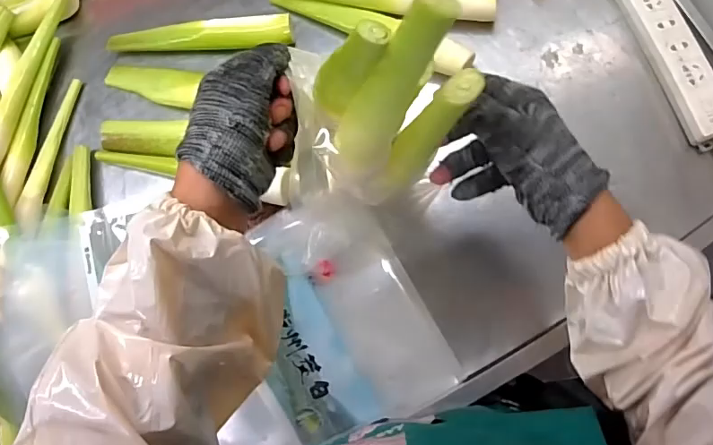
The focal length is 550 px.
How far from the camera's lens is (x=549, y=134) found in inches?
12.19

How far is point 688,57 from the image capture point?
1.630 feet

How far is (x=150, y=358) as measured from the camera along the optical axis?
29.2 cm

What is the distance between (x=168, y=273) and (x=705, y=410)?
12.96 inches

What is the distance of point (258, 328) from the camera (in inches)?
14.46

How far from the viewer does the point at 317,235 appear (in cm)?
51.9

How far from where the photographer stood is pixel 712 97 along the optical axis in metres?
0.484

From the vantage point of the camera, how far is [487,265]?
0.522m

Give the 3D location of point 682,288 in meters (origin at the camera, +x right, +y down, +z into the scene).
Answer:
(0.188, 0.043, 0.280)

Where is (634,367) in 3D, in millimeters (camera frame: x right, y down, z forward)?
(162, 91, 292)

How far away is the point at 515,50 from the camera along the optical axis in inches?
21.96

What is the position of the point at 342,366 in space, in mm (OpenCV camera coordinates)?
(-15, 135, 509)

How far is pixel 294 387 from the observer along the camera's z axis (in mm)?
508

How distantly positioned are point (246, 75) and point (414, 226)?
259 millimetres
